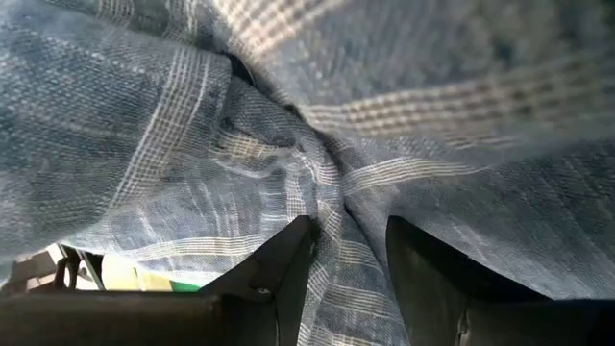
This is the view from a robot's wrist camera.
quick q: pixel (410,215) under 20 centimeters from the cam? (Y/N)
Y
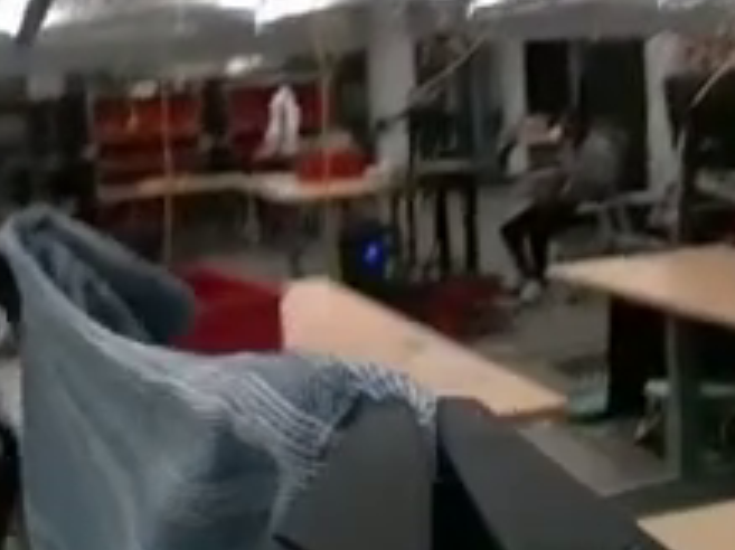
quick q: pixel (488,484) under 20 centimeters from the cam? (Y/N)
Y
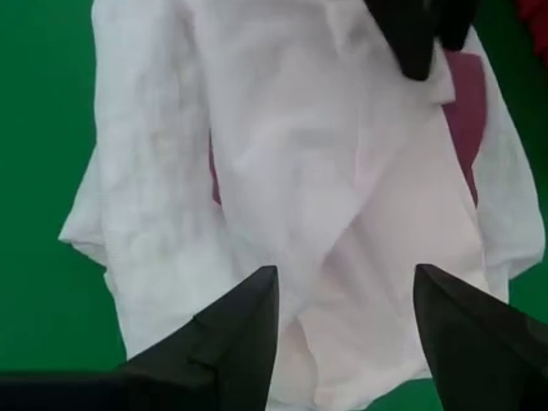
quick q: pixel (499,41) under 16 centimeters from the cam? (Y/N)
N
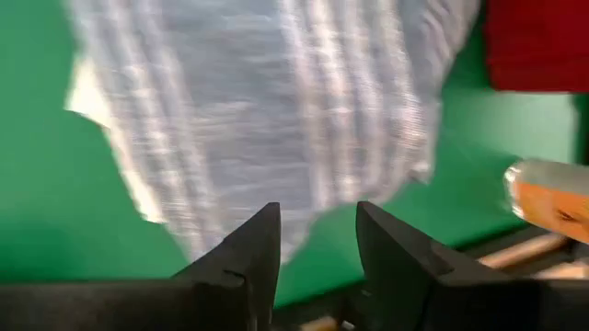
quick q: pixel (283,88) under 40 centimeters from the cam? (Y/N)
Y
